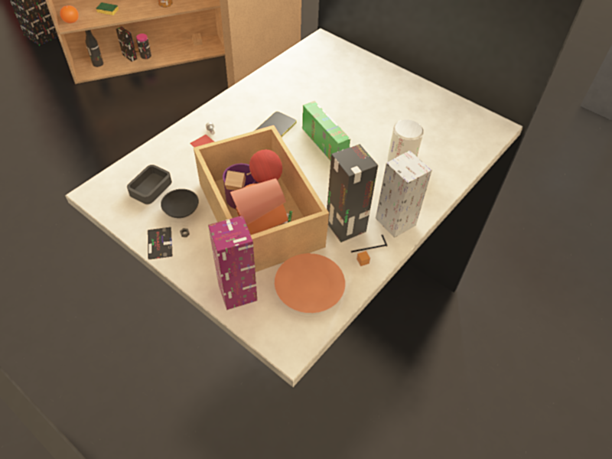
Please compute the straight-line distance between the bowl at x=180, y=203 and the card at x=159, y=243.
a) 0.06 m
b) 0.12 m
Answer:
b
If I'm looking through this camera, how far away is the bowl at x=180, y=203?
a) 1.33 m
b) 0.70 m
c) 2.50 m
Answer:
a
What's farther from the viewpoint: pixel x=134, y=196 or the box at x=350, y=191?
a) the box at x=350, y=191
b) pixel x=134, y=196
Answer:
b
